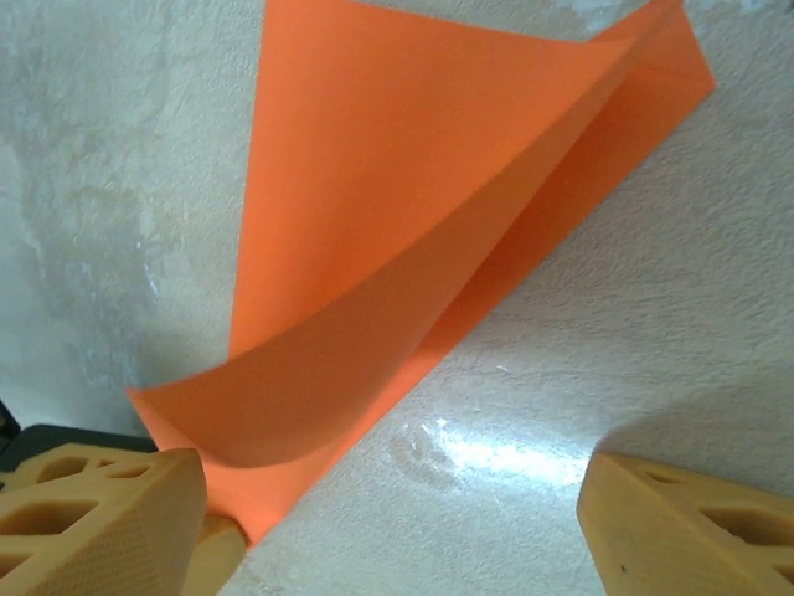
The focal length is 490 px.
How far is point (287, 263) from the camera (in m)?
0.12
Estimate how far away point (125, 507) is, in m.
0.07
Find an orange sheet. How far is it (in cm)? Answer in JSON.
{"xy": [428, 152], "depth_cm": 8.9}
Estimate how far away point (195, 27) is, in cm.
11.6
